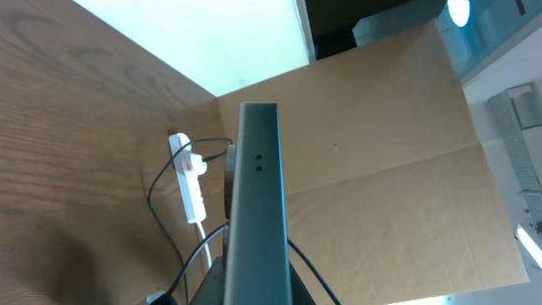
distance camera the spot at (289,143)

1.124 meters

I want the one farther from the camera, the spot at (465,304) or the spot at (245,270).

The spot at (465,304)

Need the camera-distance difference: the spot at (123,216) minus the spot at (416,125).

-0.521 meters

